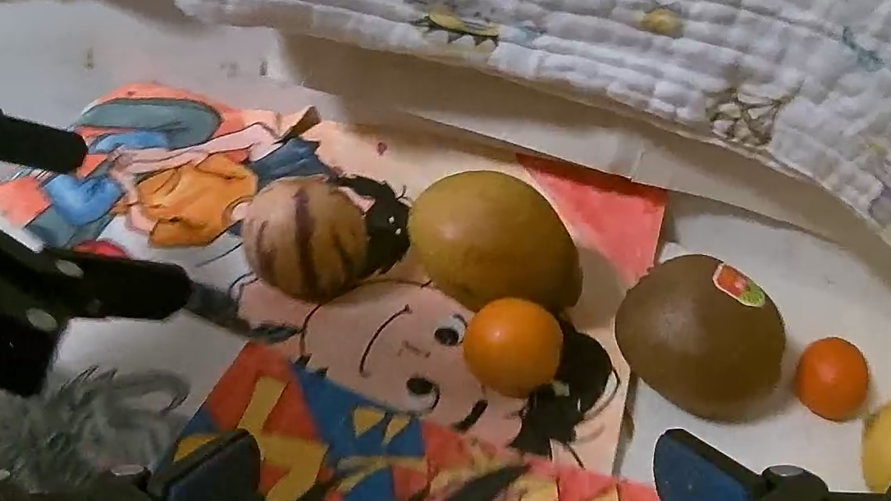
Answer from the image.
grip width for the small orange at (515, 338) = 3.5 cm
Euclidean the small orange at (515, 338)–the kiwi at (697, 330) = 6.4 cm
